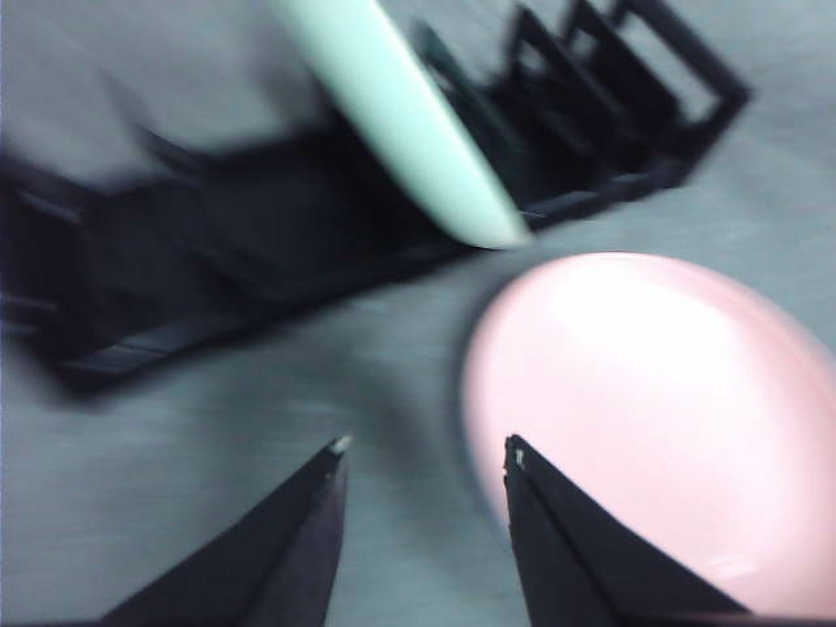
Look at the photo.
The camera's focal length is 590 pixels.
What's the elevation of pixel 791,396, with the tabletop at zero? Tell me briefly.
Pixel 791,396 is 2.1cm above the tabletop.
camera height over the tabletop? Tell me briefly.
The lens's height over the tabletop is 28.4cm.
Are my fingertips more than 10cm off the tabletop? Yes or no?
Yes.
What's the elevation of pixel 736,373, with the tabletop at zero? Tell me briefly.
Relative to the tabletop, the height of pixel 736,373 is 1.5cm.
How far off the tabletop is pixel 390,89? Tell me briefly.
Pixel 390,89 is 15.0cm above the tabletop.
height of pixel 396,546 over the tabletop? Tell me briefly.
Measured up from the tabletop, pixel 396,546 is at 0.0cm.
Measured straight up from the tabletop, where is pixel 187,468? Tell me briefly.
Pixel 187,468 is 0.0cm above the tabletop.
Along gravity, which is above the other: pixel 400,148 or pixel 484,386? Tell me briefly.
Of pixel 400,148 and pixel 484,386, pixel 400,148 is higher.
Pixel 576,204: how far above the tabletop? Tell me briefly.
Relative to the tabletop, the height of pixel 576,204 is 1.9cm.
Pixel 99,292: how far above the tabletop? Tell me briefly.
Measured up from the tabletop, pixel 99,292 is at 1.8cm.
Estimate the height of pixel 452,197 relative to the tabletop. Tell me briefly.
Pixel 452,197 is 11.1cm above the tabletop.
